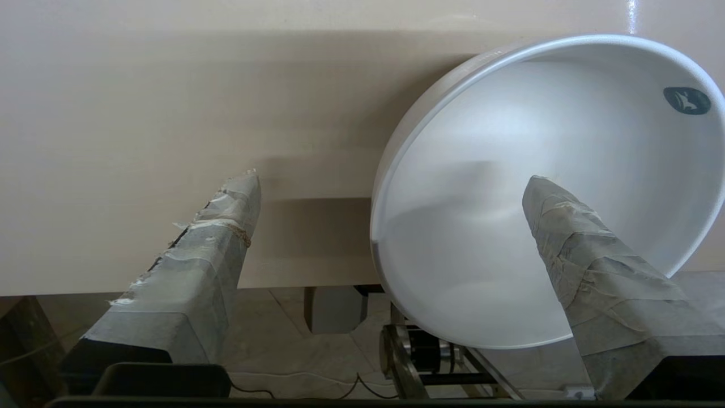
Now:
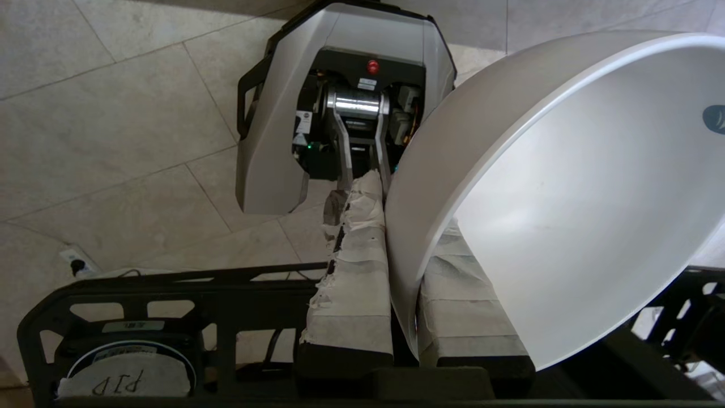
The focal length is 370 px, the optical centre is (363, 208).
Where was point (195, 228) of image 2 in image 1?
[272, 336]
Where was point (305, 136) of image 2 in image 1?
hidden
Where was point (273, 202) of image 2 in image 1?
[337, 323]
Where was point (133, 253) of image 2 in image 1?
[221, 358]
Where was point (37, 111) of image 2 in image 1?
hidden
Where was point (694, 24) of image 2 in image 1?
out of view
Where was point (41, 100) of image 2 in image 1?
hidden
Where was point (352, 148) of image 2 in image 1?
hidden
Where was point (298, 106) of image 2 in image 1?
hidden
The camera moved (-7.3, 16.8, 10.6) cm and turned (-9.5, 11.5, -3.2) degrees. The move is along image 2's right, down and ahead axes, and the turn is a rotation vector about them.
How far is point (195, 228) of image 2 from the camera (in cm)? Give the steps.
Same point in image 1: (272, 336)
Lens distortion: small
Corrected for the turn = (272, 336) rotated by (9.5, -11.5, 3.2) degrees = (188, 270)
Shift in y = 270 − 228 = 42 px
Pixels from centre = 270 − 208 = 62 px
Depth = (focal length × move down − pixels from centre × move ahead) ÷ shift = (370 × 16.8 − 62 × 10.6) ÷ 42 = (6216 − 657.2) ÷ 42 = 5558.8 ÷ 42 = 132.4 cm
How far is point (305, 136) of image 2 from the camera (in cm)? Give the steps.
Same point in image 1: hidden, so can't triangulate
Estimated depth ≈ 98.9 cm
